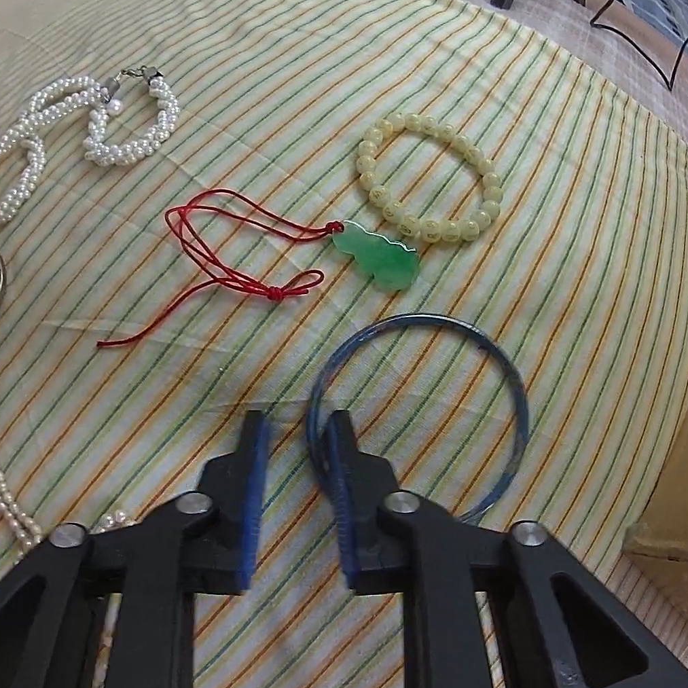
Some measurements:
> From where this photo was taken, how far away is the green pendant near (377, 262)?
13.5 cm.
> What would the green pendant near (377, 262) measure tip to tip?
Somewhere around 3.2 cm.
